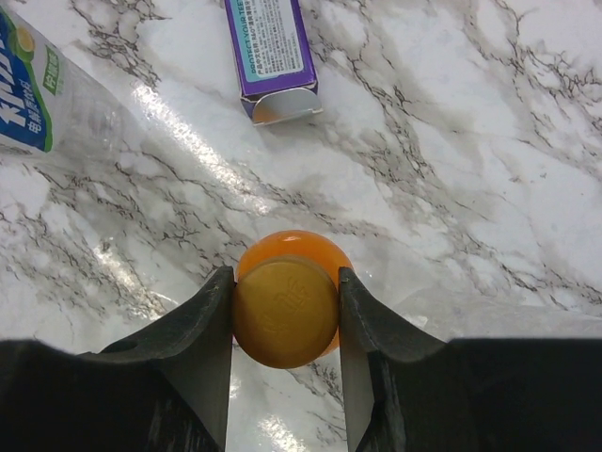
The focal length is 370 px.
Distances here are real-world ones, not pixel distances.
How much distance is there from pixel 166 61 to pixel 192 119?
1.91 inches

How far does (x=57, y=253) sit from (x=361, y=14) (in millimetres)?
283

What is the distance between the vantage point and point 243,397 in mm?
250

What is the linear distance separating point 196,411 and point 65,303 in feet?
0.776

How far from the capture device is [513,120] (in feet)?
0.892

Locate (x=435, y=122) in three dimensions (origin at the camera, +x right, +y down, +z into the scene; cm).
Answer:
(9.7, -7.7, 27.1)

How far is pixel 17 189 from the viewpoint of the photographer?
26.3 centimetres

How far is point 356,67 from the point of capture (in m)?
0.274

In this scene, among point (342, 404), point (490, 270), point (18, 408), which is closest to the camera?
point (18, 408)

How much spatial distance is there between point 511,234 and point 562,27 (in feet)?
0.544

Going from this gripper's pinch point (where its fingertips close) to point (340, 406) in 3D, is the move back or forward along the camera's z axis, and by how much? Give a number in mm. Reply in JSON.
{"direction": "back", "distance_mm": 67}

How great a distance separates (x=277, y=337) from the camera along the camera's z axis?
120 mm

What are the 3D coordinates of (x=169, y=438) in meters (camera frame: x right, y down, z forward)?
(-0.023, 0.037, 0.064)

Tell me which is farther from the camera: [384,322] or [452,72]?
[452,72]

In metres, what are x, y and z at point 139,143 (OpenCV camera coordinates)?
(-0.119, -0.061, 0.267)

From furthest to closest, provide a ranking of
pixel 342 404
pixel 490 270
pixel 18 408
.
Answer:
1. pixel 490 270
2. pixel 342 404
3. pixel 18 408

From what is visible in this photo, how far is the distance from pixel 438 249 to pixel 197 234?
17.2 centimetres

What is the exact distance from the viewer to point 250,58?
0.759 ft

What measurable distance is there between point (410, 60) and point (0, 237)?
1.064 feet

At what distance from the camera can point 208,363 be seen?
0.256 ft

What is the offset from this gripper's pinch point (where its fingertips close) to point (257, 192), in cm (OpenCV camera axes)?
(-2.7, -4.5, 11.5)

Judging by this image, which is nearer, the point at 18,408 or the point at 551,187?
the point at 18,408

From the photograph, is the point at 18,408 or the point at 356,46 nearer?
the point at 18,408

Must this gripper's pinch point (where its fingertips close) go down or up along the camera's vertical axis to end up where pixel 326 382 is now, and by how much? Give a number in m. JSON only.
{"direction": "down", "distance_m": 0.087}

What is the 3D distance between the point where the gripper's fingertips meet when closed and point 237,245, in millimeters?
119

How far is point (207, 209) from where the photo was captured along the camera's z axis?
263mm

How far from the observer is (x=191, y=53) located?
0.895 feet
